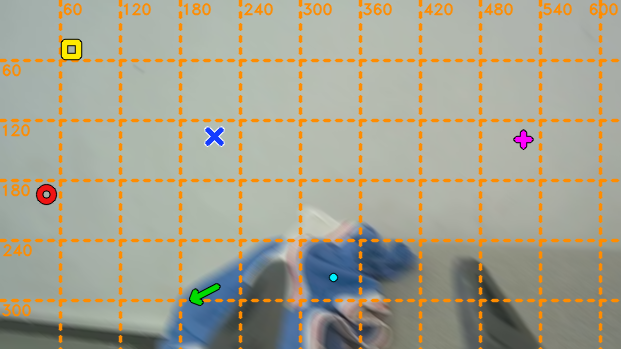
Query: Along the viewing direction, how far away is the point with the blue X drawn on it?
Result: ~74.6 cm
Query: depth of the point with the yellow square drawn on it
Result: ~77.8 cm
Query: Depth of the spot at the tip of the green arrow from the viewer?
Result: ~47.5 cm
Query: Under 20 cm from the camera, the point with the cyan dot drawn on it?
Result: no
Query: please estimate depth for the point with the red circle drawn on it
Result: ~94.0 cm
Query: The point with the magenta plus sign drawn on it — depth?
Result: ~56.6 cm
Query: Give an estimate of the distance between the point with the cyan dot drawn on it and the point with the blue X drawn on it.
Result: ~43.9 cm
